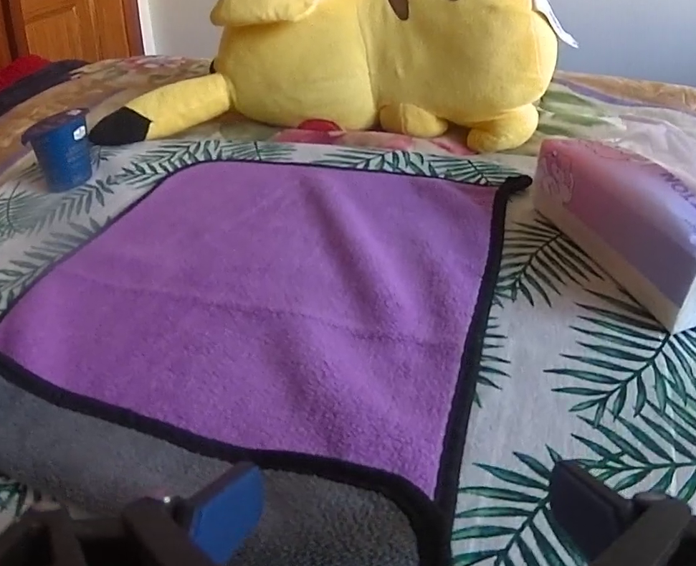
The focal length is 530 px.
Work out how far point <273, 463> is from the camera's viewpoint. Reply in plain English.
It's 18.9 cm away.
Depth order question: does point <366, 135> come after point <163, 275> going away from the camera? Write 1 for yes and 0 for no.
1
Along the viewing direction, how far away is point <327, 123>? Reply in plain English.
About 55.1 cm.
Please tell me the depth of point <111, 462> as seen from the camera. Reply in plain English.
Approximately 19.4 cm.
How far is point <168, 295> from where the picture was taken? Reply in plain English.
Maybe 29.7 cm.
